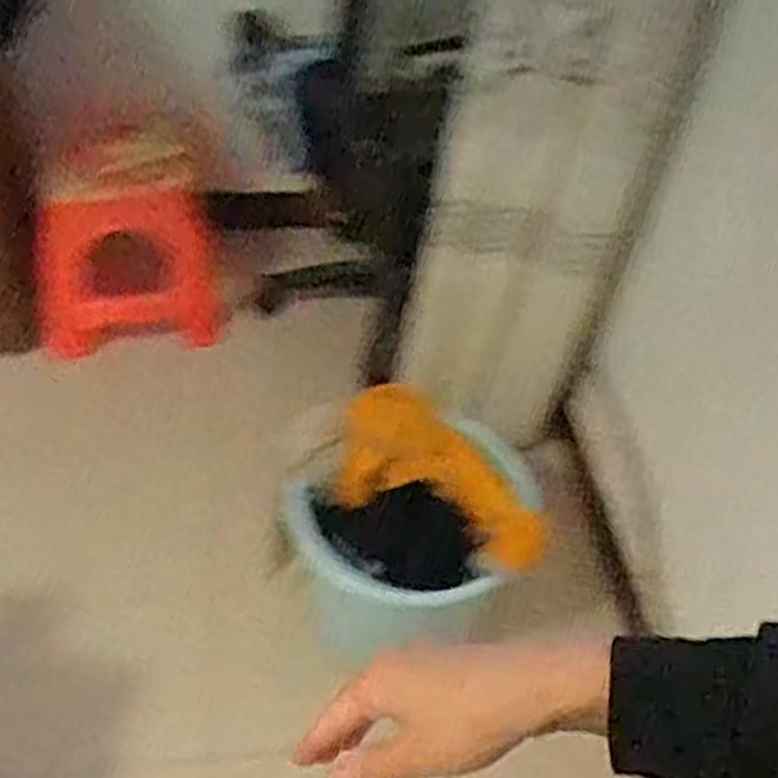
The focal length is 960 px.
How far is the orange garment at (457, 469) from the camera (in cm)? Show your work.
Edge pixels: (340, 440), (549, 524)
Actual span ≈ 31.2 cm
Span in pixels = √((549 − 340)² + (524 − 440)²) = 225 px
Distance = focal length × actual span ÷ span in pixels = 960 × 31.2 ÷ 225 = 133.1 cm
